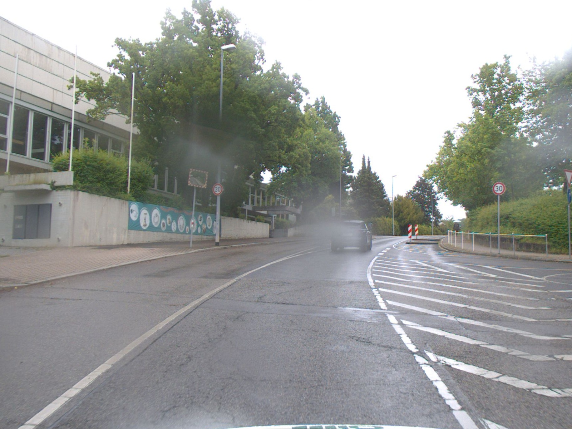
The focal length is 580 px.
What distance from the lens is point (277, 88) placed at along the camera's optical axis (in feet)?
119

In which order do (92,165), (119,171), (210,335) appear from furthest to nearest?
(119,171), (92,165), (210,335)

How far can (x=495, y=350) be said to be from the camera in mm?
6476

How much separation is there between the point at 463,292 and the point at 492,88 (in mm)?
39761

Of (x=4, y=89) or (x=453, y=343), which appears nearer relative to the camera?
(x=453, y=343)

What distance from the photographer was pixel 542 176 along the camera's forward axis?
116ft

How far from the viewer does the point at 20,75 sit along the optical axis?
42.2 m

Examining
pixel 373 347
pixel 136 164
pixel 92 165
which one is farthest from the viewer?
pixel 136 164

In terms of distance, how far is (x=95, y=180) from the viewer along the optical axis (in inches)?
1090

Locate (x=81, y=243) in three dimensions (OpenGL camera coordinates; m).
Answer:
(-9.35, -1.28, -26.80)

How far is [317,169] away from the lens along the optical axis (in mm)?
61915

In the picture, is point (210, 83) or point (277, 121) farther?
point (277, 121)

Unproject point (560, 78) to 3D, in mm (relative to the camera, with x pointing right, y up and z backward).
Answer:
(16054, 7601, -33148)

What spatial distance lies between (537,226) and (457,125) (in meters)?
45.2

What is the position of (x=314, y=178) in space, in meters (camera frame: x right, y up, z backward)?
(3.01, 3.60, -60.82)

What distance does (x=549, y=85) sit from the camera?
126ft

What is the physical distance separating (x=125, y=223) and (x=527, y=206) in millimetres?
21407

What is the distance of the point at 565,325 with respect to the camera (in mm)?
7960

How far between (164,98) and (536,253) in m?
22.7

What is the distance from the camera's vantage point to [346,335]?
7318 mm

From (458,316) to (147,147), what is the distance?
29.6m

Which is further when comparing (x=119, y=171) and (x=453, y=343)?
(x=119, y=171)

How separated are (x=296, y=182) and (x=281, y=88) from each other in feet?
73.5
